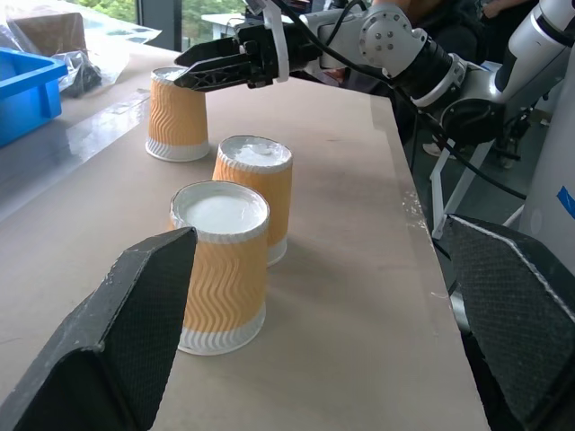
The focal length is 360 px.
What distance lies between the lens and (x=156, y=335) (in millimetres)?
73

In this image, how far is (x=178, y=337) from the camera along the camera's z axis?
0.086 metres

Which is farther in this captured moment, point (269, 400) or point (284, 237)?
point (284, 237)

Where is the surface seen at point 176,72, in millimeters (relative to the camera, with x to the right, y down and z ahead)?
(-116, -152, 370)

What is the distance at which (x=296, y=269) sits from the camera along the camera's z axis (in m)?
0.288

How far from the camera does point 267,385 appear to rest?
20.2 centimetres

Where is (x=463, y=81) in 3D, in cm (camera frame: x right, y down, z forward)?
(19.1, -14.7, 38.0)

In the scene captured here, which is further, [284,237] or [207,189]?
[284,237]

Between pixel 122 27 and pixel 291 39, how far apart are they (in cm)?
46.2

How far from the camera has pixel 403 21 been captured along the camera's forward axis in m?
0.344

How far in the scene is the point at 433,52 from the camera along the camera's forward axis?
0.364 meters

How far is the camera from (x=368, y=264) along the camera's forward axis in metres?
0.311

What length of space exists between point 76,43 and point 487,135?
59.3cm

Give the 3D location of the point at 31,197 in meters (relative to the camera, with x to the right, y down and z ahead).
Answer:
(-0.217, -0.017, 0.298)

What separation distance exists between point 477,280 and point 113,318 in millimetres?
79

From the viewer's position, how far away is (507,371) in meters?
0.073

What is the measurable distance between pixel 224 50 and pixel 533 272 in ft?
1.208

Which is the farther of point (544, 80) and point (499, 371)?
point (544, 80)

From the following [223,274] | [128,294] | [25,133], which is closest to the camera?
[128,294]

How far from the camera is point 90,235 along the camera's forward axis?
273 mm

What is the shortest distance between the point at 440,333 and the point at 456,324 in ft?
0.070

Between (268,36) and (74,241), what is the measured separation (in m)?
0.241

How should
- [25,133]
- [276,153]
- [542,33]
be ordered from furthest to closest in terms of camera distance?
[25,133], [542,33], [276,153]
